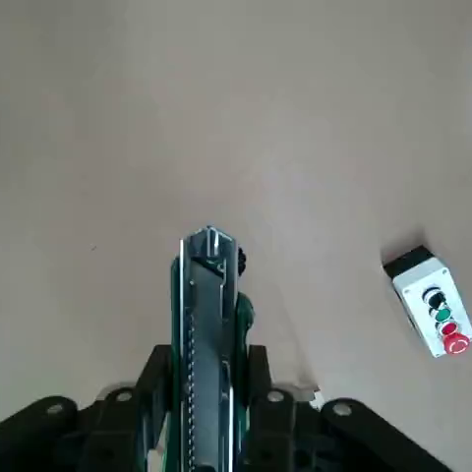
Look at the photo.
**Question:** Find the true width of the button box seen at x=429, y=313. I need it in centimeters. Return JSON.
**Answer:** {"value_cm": 7.6}

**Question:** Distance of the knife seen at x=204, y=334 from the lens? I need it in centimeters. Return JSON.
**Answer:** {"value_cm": 14.3}

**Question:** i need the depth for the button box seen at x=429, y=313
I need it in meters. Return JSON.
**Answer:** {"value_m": 0.564}

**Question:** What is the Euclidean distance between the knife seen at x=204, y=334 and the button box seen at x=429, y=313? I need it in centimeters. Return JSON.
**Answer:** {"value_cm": 52.4}

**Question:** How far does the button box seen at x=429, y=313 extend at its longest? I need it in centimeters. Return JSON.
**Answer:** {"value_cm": 17.7}

